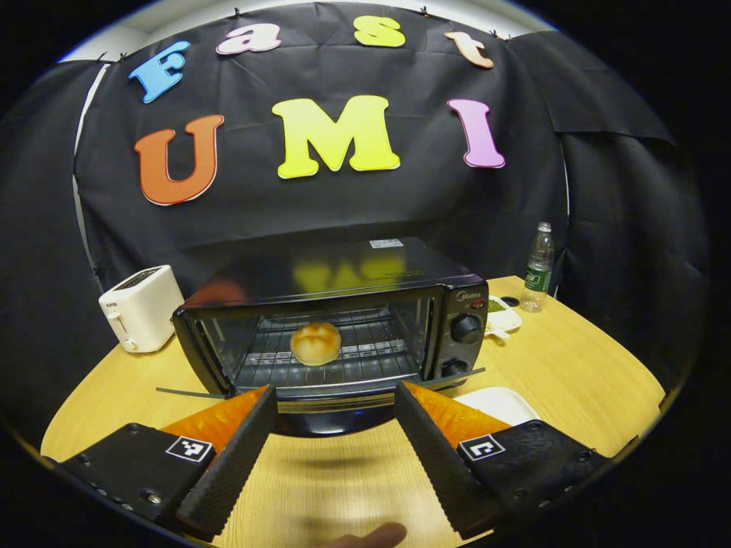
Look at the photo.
- Which object, the point at x=195, y=398 or the point at x=176, y=270, has more distance to the camera?
- The point at x=176, y=270, it's more distant.
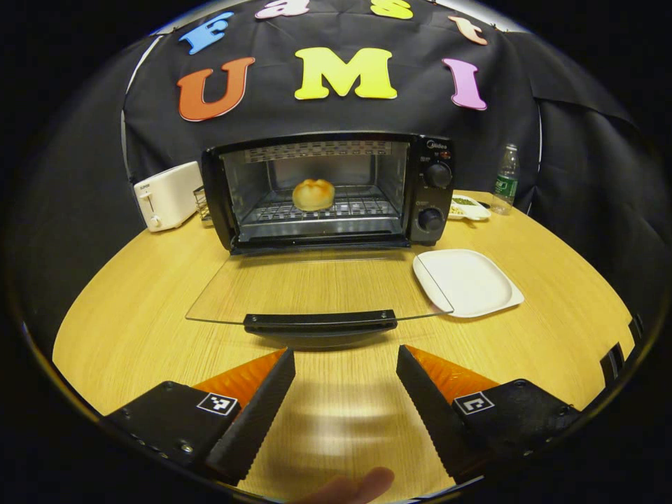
- Which object, the point at x=208, y=192 or the point at x=302, y=233, has more distance to the camera?
- The point at x=302, y=233, it's more distant.
